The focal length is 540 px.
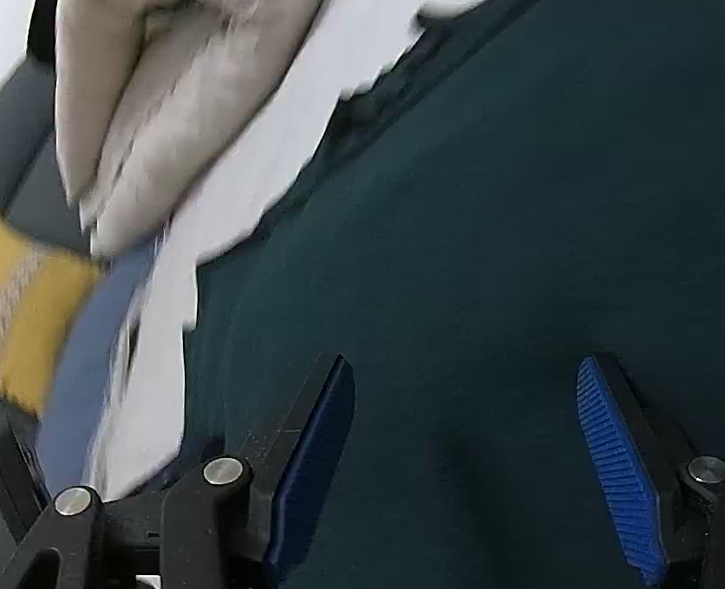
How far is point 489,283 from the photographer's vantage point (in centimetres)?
15.8

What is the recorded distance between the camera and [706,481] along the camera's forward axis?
0.213ft

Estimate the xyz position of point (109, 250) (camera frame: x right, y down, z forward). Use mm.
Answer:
(-655, -94, 1273)

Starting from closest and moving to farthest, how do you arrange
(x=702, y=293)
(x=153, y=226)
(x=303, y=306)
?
(x=702, y=293) → (x=303, y=306) → (x=153, y=226)

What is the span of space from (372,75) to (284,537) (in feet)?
1.09

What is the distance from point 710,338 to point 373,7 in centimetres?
42.2

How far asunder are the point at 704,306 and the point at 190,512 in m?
0.11

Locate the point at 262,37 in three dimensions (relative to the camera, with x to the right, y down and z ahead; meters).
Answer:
(-0.137, -0.312, 0.612)

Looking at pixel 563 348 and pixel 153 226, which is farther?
pixel 153 226

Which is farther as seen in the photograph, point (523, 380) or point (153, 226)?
point (153, 226)

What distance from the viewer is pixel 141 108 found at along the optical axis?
2.904 ft

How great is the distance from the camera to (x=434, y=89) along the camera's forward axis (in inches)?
9.23

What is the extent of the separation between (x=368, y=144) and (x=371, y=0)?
0.811 feet

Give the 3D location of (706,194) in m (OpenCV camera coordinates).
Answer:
(0.080, -0.022, 0.106)

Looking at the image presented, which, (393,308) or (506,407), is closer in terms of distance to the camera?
(506,407)

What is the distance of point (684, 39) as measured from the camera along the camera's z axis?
12.0cm

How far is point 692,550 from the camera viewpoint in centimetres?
5.7

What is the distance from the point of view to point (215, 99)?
28.24 inches

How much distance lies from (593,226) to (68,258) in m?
1.58

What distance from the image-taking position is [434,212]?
0.20m

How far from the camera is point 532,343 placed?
13.8 cm

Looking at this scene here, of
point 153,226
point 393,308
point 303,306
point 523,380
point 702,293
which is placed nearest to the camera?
point 702,293

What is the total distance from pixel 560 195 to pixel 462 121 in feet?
0.24
